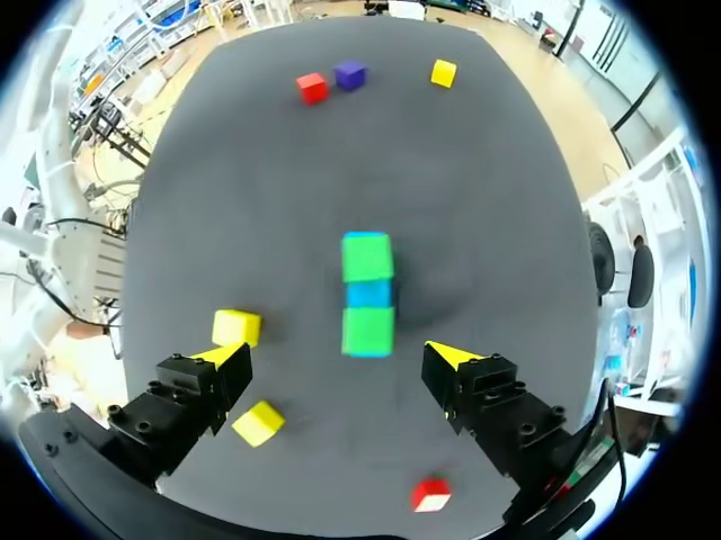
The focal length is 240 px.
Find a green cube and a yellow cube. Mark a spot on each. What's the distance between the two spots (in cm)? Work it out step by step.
Green cube: pixel (366, 325), depth ~ 14.7 cm
Yellow cube: pixel (261, 422), depth ~ 16.5 cm
Offset in the image plane ~ 13.3 cm
Depth offset = 16.5 - 14.7 = 1.8 cm
Total distance = sqrt(offset in the image plane**2 + depth offset**2) = sqrt(13.3**2 + 1.8**2) = 13.4 cm
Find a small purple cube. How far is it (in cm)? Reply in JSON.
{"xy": [349, 72], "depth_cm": 23.4}
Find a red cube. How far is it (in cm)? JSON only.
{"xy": [313, 89], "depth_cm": 24.1}
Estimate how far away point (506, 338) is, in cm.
18.8
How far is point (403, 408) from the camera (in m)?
0.185
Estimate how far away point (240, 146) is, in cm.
25.5
